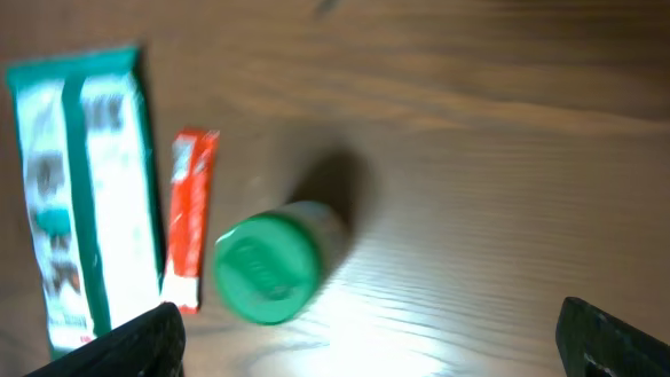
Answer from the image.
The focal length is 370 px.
hand lateral shift for the nearby green-lidded jar seen at <272, 265> = 5.3cm to the left
the nearby green-lidded jar seen at <272, 265> along-axis offset from the gripper tips = 10.6cm
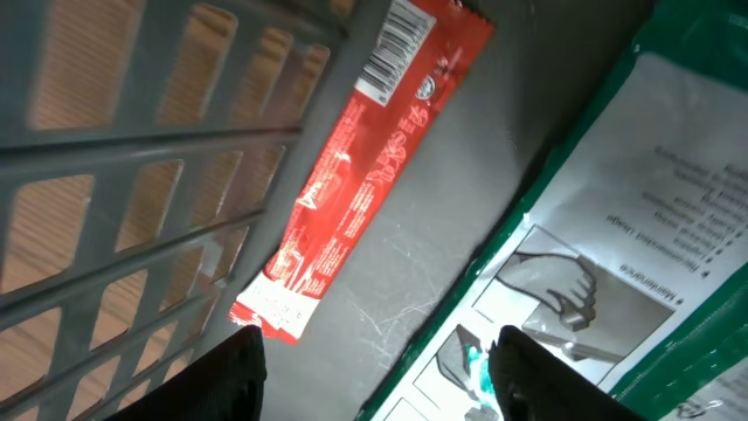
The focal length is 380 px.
hand lateral shift for the red wrapper seen at <351, 200> = 0.9cm to the left
the green-and-white package seen at <620, 233> along-axis offset from the gripper tips = 3.5cm
